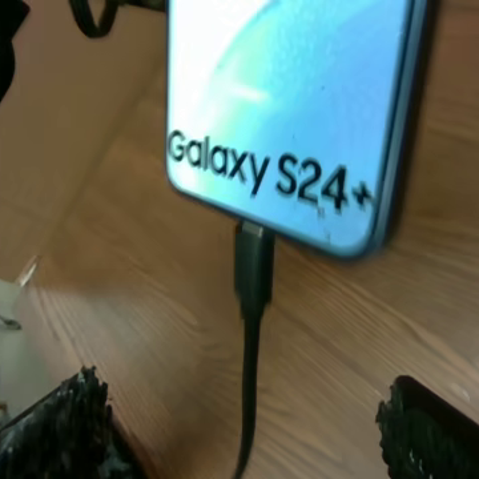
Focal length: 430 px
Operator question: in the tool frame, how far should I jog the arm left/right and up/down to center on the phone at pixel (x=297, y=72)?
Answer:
0.9cm right, 6.5cm up.
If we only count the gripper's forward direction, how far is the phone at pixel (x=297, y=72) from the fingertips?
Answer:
1.8cm.
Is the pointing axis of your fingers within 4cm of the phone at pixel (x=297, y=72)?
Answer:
No.
